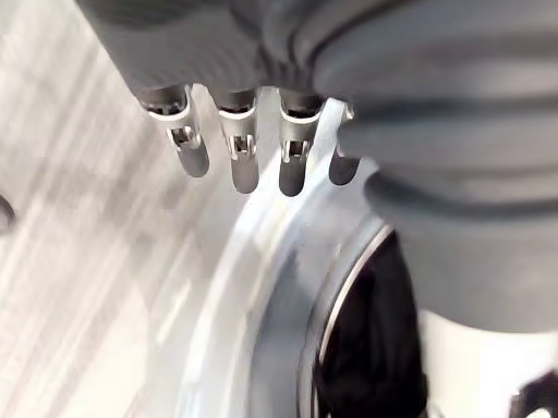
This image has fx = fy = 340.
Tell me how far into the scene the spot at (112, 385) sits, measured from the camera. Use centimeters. 54.9
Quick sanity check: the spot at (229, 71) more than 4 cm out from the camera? yes
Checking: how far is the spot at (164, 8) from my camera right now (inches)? 2.6
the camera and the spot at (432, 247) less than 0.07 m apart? no
